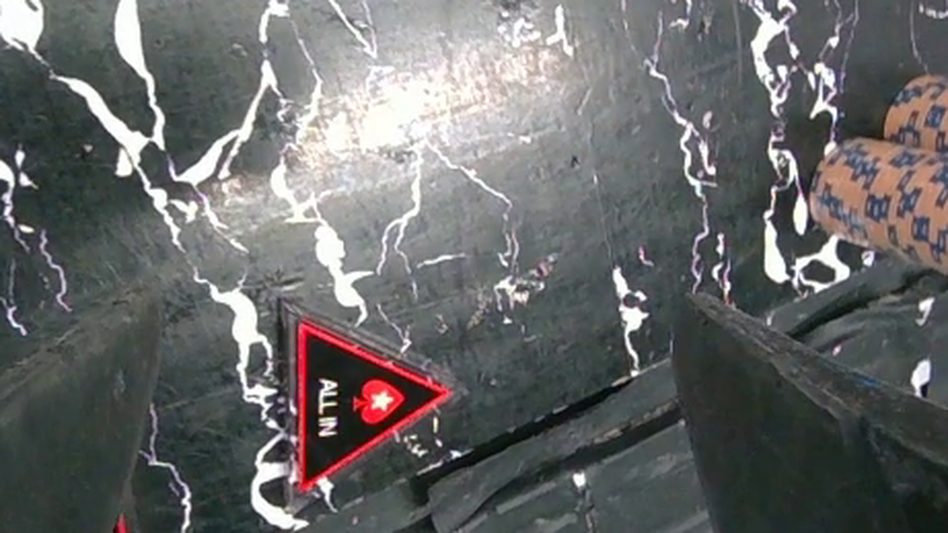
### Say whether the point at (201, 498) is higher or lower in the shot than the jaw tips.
Lower.

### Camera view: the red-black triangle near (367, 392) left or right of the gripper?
Left.

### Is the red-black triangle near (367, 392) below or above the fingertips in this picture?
Below.

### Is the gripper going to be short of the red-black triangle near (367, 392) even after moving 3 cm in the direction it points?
Yes.

